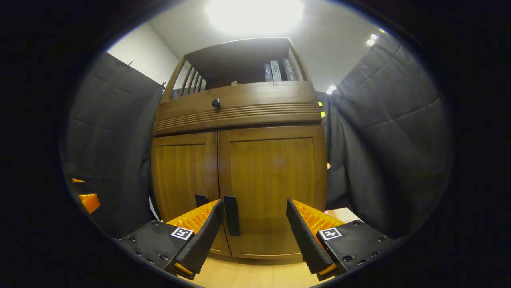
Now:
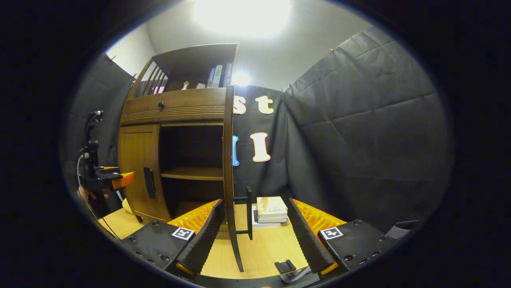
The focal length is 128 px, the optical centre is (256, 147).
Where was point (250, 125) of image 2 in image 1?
hidden
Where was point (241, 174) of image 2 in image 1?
hidden
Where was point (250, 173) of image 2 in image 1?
hidden
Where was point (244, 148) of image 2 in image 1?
hidden
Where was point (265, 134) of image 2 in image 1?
hidden
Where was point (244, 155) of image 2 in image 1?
hidden
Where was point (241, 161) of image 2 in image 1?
hidden
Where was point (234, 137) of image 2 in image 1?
hidden
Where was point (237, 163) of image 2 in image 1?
hidden
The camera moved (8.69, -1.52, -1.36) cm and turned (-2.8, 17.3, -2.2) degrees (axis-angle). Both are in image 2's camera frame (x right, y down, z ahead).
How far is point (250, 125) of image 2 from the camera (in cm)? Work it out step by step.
Match in image 1: hidden, so can't triangulate
Depth ≈ 123.0 cm
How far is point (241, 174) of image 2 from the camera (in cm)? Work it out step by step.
Match in image 1: hidden, so can't triangulate
Depth ≈ 111.5 cm
